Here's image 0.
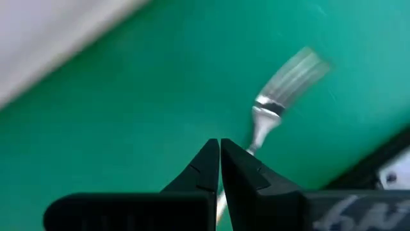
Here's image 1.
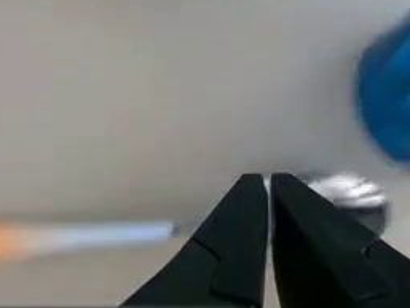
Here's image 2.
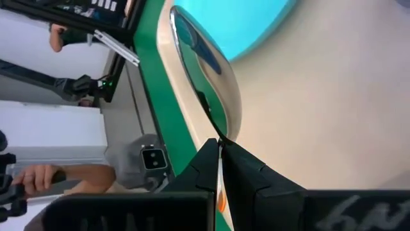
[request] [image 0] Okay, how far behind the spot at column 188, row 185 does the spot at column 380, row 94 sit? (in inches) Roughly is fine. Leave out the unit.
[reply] 4
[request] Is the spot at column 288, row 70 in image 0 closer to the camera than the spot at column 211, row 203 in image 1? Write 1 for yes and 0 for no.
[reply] 1
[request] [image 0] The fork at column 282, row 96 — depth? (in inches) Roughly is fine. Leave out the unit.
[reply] 6
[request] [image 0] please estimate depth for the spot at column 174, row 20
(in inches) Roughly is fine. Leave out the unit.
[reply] 5
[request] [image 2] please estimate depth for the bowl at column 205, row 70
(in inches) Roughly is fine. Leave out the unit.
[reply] 4
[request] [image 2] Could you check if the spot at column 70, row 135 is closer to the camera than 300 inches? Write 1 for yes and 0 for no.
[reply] 1
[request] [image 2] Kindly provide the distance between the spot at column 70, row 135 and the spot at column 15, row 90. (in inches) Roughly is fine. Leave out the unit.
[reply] 44
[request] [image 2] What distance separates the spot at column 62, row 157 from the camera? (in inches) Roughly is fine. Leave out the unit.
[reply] 139
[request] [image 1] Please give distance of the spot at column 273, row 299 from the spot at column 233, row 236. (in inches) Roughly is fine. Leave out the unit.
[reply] 5
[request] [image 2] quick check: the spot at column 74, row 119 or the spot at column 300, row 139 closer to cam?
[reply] spot at column 300, row 139
